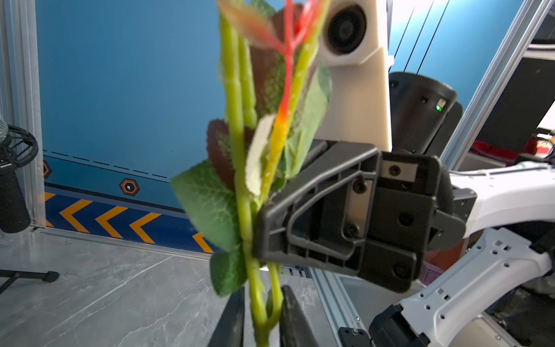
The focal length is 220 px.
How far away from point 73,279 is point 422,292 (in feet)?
2.027

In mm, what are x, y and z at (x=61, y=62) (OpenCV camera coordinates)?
(-445, -214, 414)

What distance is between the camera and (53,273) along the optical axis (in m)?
0.362

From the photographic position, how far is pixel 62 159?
47.5cm

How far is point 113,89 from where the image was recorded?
0.445m

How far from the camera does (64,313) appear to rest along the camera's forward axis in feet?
1.077

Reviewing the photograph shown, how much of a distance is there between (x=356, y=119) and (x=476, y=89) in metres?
0.647

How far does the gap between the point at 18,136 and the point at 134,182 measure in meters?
0.228

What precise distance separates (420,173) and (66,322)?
50.7 cm

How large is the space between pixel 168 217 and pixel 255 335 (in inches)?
22.17

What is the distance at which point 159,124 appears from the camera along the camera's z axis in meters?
0.483

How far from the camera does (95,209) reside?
525 mm

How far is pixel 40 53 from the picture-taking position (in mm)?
403

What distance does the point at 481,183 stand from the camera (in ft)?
0.877

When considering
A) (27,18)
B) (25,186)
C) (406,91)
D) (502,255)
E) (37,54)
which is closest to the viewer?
(406,91)

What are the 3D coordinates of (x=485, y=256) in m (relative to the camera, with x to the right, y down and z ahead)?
(0.303, 0.114, 0.338)

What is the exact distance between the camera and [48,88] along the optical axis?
425 mm

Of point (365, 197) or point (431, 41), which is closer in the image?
point (365, 197)

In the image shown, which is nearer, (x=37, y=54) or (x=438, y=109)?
(x=438, y=109)

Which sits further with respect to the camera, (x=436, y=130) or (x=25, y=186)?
(x=25, y=186)

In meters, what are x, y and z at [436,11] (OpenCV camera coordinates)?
(0.344, -0.330, 0.496)

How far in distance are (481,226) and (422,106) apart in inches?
7.08

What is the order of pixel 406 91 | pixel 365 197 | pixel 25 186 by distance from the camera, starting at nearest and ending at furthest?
pixel 365 197 → pixel 406 91 → pixel 25 186
